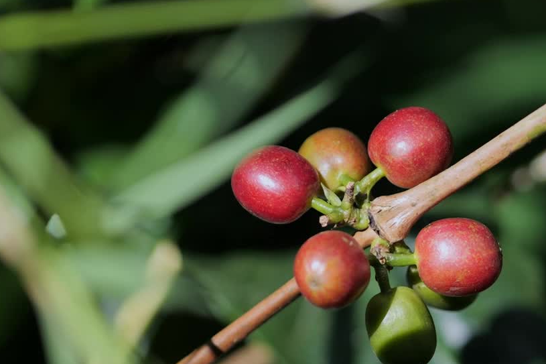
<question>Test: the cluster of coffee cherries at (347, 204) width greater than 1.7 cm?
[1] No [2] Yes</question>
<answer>2</answer>
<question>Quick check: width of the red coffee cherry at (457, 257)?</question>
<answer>1.4 cm.</answer>
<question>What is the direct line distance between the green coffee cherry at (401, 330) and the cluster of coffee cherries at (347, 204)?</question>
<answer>2.2 cm.</answer>
